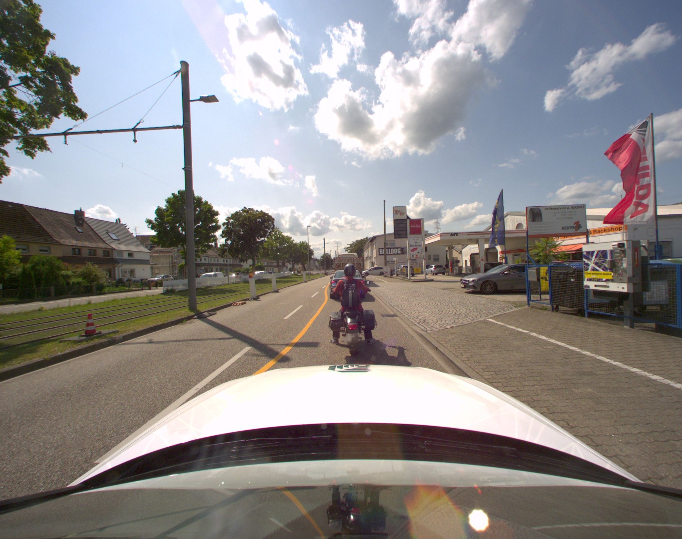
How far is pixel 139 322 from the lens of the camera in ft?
27.5

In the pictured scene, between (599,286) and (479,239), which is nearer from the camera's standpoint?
(599,286)

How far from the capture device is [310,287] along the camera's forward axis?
22057 mm

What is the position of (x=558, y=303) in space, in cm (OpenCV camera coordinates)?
(592, 97, 709)

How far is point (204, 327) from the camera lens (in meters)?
7.35

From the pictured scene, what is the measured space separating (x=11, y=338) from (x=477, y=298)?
15077 millimetres

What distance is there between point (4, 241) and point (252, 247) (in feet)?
77.5

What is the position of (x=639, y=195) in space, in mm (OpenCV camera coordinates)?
(9663, -2359, 8403)

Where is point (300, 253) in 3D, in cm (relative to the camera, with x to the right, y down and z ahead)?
(-1330, -411, 7438)

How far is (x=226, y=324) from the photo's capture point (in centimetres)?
764

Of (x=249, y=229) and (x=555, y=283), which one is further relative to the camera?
(x=249, y=229)

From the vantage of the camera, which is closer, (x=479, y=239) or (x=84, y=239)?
(x=479, y=239)

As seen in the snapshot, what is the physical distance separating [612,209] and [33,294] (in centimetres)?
3405

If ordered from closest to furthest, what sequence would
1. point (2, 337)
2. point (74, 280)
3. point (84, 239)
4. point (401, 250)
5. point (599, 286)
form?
point (599, 286) → point (2, 337) → point (74, 280) → point (84, 239) → point (401, 250)

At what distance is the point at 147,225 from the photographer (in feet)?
75.5

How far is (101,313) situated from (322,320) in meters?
10.7

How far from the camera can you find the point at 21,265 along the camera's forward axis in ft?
73.8

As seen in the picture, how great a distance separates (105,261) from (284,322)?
4148 cm

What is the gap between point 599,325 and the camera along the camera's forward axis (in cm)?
535

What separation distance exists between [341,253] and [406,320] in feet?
70.4

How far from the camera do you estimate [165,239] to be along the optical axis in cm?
2266

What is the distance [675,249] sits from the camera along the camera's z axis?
20.3 meters

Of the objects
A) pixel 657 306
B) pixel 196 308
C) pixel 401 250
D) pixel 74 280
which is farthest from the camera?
pixel 401 250
